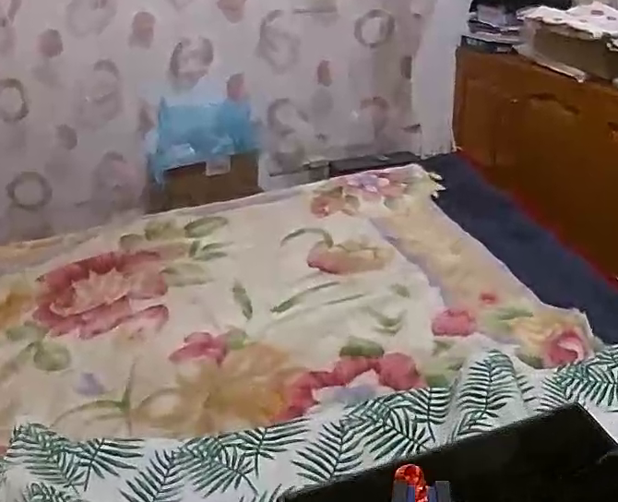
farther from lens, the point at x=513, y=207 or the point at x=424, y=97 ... point at x=424, y=97
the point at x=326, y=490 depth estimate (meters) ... 0.18
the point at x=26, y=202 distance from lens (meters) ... 1.81
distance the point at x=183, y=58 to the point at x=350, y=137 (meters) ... 0.68
